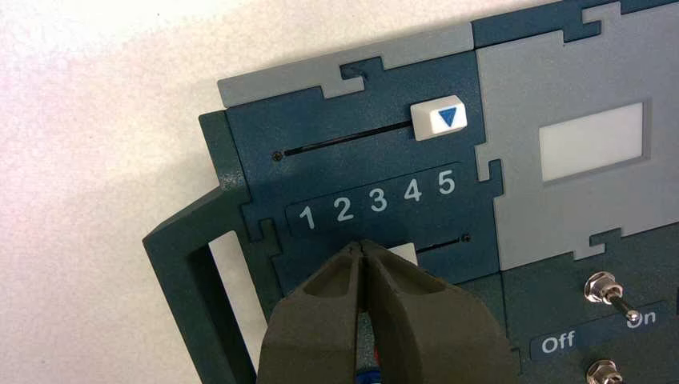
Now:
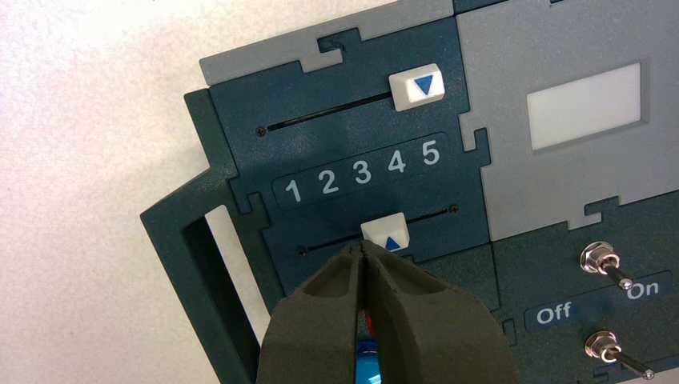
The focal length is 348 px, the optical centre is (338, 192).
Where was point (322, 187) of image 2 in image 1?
[337, 214]
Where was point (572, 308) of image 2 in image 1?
[575, 337]
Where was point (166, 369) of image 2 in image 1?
out of view
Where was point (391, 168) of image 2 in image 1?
[407, 197]
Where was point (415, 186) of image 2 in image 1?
[430, 215]
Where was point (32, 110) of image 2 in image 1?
[17, 121]
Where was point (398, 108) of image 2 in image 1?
[418, 137]
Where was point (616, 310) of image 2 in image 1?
[617, 339]
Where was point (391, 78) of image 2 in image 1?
[414, 107]
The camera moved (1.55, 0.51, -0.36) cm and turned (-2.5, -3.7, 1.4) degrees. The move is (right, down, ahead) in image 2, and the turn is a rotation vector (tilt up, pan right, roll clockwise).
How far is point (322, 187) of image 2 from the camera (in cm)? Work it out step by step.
In image 1: (337, 214)
Lens distortion: small
Corrected for the turn = (337, 214) rotated by (2.5, 3.7, -1.4) degrees = (360, 199)
Disparity in x = 360 − 322 = 38 px
Pixels from centre = 360 − 338 = 22 px
Depth = (focal length × move right − pixels from centre × move ahead) ÷ disparity = (348 × 1.55 − 22 × (-0.36)) ÷ 38 = (539.4 − (-7.92)) ÷ 38 = 547.32 ÷ 38 = 14.4 cm
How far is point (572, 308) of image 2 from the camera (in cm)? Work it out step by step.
In image 1: (575, 337)
Lens distortion: small
Corrected for the turn = (575, 337) rotated by (2.5, 3.7, -1.4) degrees = (608, 320)
Disparity in x = 608 − 572 = 36 px
Pixels from centre = 608 − 338 = 270 px
Depth = (focal length × move right − pixels from centre × move ahead) ÷ disparity = (348 × 1.55 − 270 × (-0.36)) ÷ 36 = (539.4 − (-97.2)) ÷ 36 = 636.6 ÷ 36 = 17.7 cm
